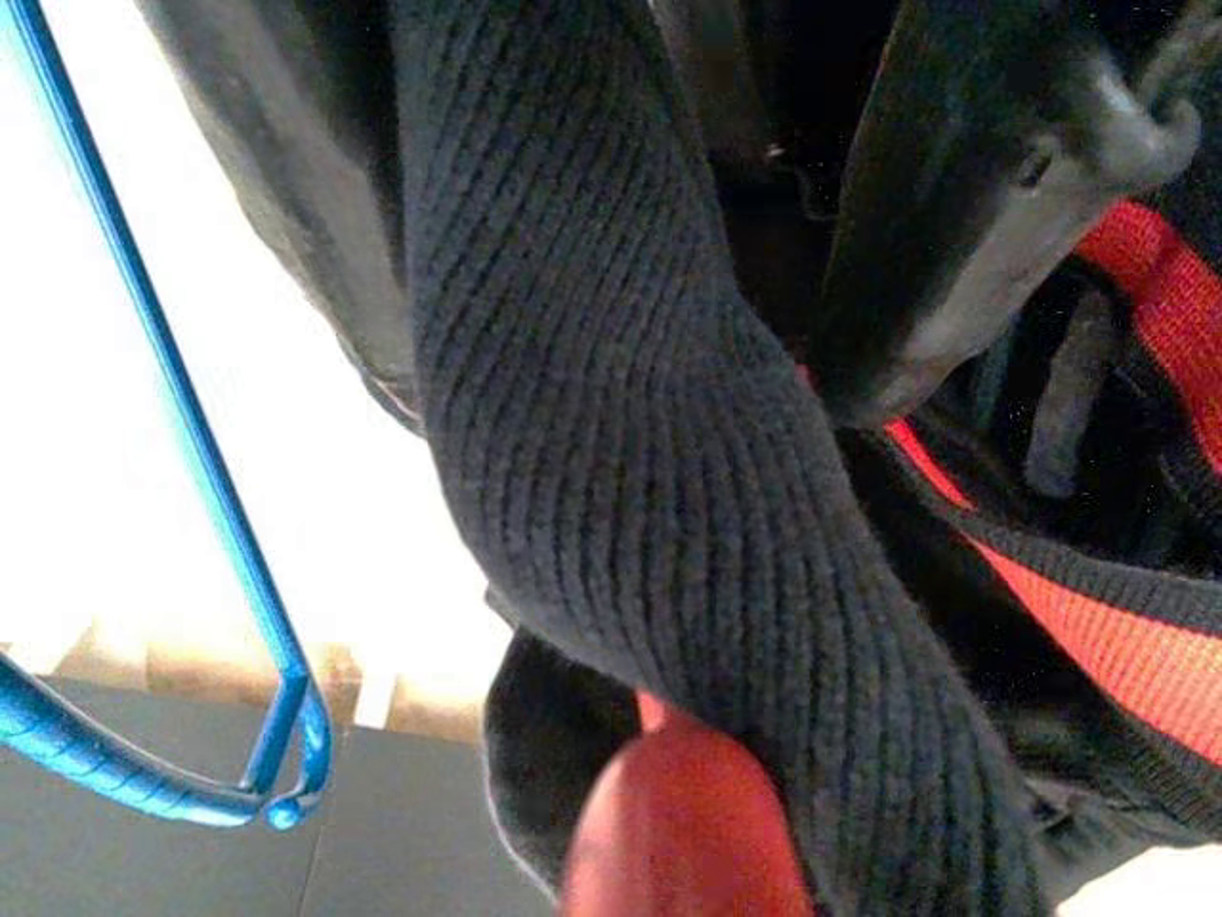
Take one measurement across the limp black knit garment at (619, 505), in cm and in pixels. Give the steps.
Actual span ≈ 3.0 cm
Edge pixels: (484, 571), (820, 409)
Apparent span = sqrt((820 - 484)^2 + (571 - 409)^2) = 373 px
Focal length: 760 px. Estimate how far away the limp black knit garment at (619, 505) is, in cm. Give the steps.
Distance = focal length * actual span / apparent span = 760 * 3.0 / 373 = 6.1 cm
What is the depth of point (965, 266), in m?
0.064
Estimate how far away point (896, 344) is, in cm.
7.4
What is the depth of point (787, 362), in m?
0.063
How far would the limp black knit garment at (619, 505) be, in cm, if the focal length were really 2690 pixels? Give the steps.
Distance = focal length * actual span / apparent span = 2690 * 3.0 / 373 = 21.6 cm
